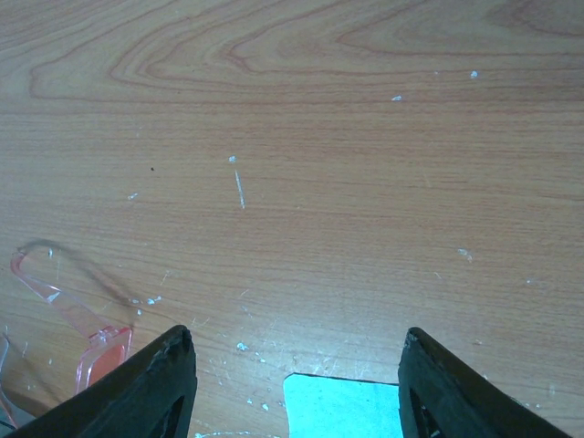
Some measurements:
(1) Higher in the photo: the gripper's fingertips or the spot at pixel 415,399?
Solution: the gripper's fingertips
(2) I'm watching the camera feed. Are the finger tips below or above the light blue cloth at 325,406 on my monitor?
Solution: above
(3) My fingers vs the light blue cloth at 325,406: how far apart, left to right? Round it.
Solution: 0.02 m right
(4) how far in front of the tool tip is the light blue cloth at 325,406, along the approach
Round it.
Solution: 0.07 m
